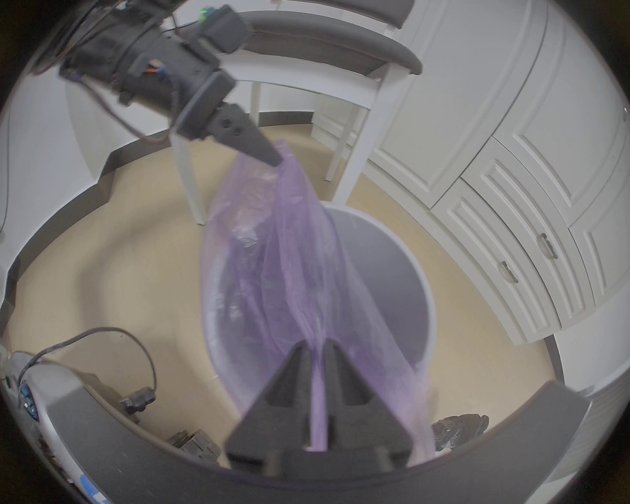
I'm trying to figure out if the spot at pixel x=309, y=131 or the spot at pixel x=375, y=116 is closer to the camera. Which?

the spot at pixel x=375, y=116

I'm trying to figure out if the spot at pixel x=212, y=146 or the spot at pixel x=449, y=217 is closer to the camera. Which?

the spot at pixel x=449, y=217

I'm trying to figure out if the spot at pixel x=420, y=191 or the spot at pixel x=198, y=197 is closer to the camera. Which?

the spot at pixel x=198, y=197

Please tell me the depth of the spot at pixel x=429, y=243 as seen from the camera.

approx. 61.7 centimeters

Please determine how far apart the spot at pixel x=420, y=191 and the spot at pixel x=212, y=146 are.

approx. 95.2 centimeters

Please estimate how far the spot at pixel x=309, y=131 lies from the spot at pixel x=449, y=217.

approx. 94.6 centimeters

